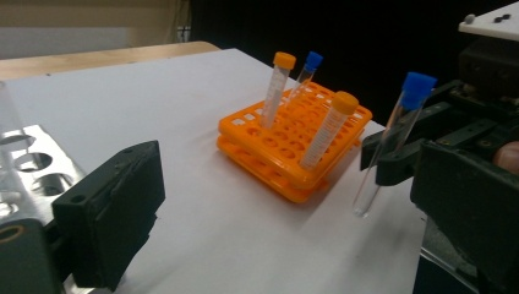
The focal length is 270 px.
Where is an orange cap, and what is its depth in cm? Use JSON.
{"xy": [344, 102], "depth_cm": 21.8}
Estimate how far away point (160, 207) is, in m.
0.245
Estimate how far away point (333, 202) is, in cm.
31.0
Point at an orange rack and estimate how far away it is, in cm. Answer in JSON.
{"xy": [266, 150], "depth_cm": 27.3}
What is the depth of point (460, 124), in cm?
20.7
